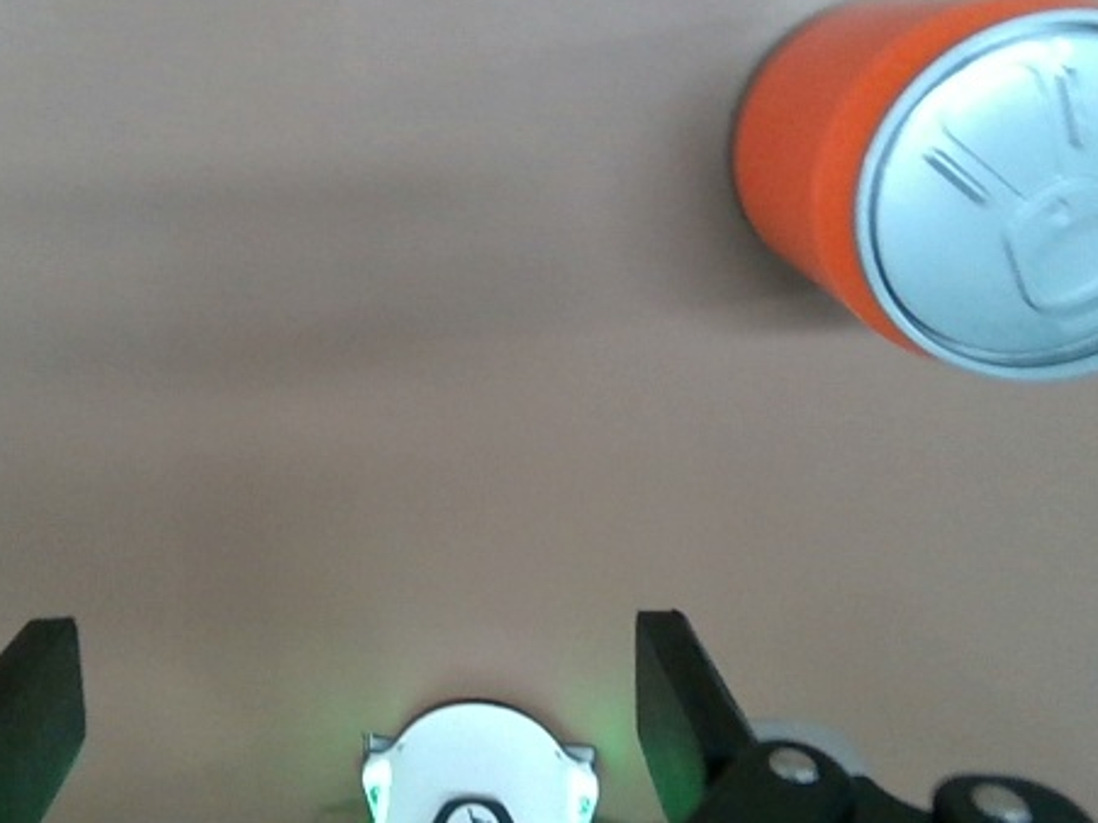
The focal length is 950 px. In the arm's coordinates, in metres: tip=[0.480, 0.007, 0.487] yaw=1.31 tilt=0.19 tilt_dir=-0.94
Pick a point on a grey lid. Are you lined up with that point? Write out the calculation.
Grey lid: at (1026, 208)
Spot straight below the gripper: (485, 184)
Error right in the image ≈ 0.247 m
Error up in the image ≈ 0.025 m, after correcting for the viewing angle (in raw pixels, the point is below the landing spot)
Image right, in the arm's axes = (cos(yaw), sin(yaw)) = (cos(1.31), sin(1.31)) = (0.258, 0.966)
Image up, in the arm's axes = (-sin(yaw), cos(yaw)) = (-0.966, 0.258)
Move = error right × image right + error up × image up = 0.247 × (0.258, 0.966) + 0.025 × (-0.966, 0.258) = (0.040, 0.245) m
New position = tip + move = (0.480, 0.007) + (0.040, 0.245) = (0.520, 0.252) m
Distance to move = √(0.040² + 0.245²) = 0.248 m
Lined up (within 0.02 m)? 0.248 ≥ 0.02, so no
